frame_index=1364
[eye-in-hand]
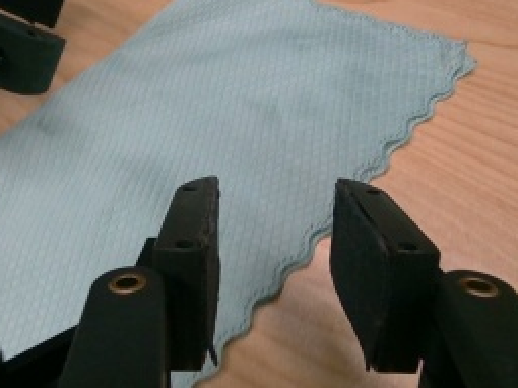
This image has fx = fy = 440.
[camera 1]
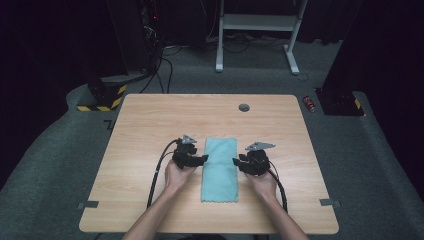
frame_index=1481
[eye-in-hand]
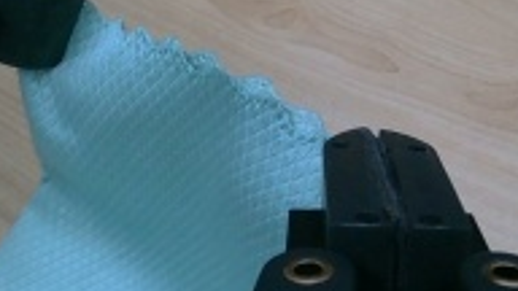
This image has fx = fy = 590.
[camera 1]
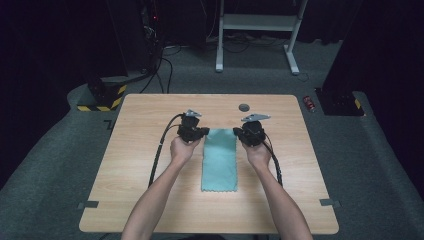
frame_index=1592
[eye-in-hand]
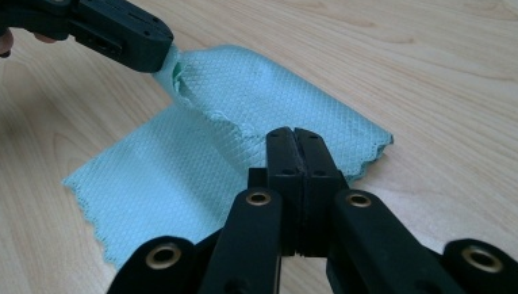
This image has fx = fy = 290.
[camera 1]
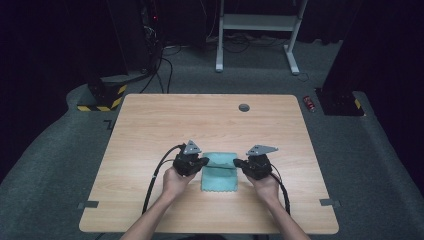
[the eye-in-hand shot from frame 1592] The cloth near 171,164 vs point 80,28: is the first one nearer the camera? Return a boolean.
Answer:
False
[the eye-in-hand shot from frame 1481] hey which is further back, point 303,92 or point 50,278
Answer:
Point 303,92.
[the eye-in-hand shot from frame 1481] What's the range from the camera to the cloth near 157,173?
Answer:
Roughly 160mm.
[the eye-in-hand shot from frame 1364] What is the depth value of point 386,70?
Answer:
Roughly 171mm.
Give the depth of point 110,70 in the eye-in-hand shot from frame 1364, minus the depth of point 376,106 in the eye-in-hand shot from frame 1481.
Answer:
-31mm.
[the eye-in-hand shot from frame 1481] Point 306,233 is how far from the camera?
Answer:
Roughly 88mm.
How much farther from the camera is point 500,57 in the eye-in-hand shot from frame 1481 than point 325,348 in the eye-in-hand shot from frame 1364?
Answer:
104mm.
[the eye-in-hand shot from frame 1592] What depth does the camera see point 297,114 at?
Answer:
Roughly 140mm.
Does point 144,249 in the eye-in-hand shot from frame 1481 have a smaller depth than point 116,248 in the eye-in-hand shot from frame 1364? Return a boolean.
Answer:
False
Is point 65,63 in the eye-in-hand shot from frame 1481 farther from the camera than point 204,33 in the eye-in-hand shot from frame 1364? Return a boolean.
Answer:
False
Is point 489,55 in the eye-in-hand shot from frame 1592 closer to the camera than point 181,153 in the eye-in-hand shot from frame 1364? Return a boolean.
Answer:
False
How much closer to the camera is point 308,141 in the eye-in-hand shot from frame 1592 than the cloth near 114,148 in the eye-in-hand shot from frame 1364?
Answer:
71mm.
